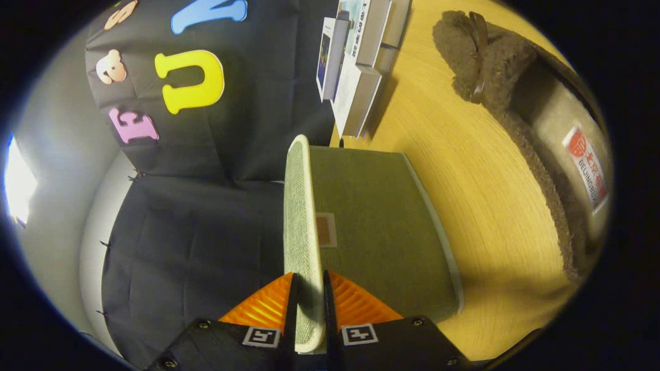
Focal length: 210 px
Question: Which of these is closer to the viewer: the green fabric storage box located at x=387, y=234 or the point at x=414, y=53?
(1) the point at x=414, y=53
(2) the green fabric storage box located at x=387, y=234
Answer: 2

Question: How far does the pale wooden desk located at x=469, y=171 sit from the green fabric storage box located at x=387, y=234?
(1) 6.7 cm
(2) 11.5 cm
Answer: 2

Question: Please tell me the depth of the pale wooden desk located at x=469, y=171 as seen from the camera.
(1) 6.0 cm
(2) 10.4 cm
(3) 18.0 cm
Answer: 3

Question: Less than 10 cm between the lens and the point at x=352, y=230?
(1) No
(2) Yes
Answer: 1

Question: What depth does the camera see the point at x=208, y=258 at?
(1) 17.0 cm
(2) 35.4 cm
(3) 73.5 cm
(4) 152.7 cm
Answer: 3

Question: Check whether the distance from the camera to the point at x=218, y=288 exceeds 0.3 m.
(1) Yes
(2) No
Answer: 1

